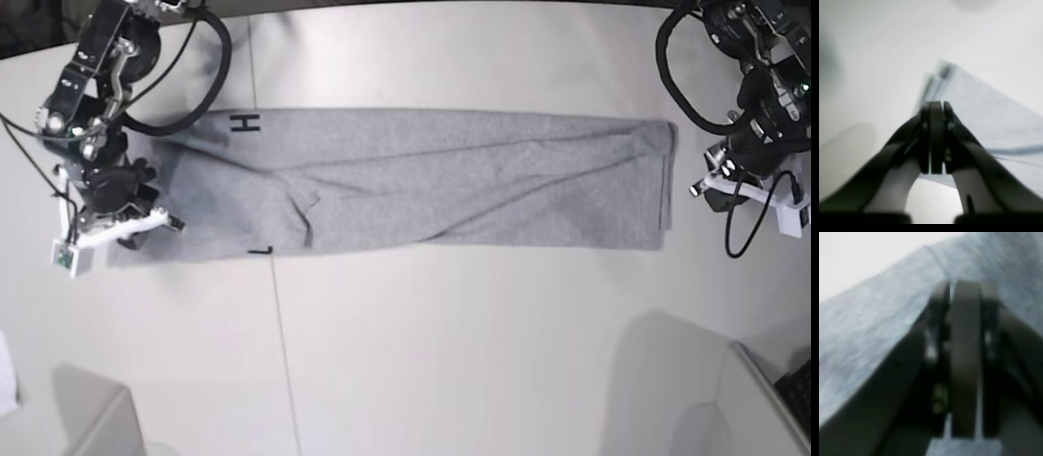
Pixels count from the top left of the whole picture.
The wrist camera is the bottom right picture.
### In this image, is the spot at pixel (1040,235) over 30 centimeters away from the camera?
no

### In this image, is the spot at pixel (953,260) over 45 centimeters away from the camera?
no

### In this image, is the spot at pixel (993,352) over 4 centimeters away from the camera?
yes

